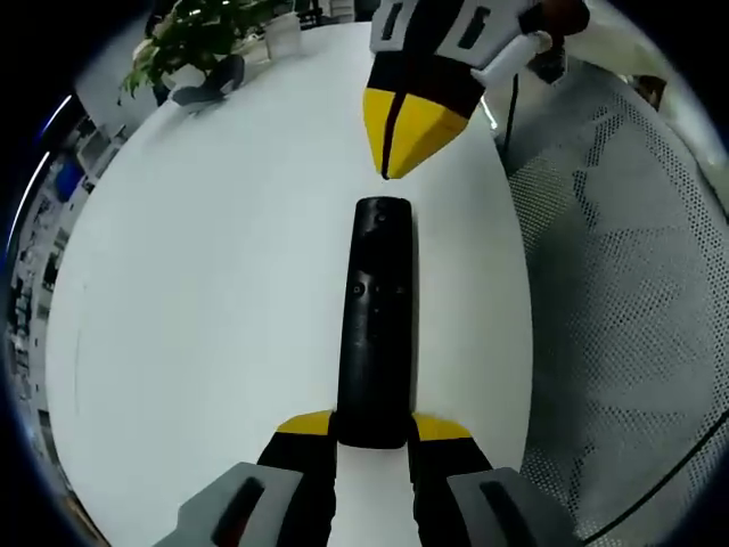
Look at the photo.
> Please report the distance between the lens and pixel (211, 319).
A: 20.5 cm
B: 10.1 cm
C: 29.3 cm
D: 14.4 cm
D
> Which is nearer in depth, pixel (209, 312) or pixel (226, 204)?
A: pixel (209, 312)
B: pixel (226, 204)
A
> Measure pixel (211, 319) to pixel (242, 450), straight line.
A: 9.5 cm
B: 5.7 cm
A
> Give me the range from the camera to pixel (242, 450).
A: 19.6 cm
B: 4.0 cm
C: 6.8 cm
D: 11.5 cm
D
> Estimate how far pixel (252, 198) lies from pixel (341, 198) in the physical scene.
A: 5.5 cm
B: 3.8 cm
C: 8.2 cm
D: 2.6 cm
C
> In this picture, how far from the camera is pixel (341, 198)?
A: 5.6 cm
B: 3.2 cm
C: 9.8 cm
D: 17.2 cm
D
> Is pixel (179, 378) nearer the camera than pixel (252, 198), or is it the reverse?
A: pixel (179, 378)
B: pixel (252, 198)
A
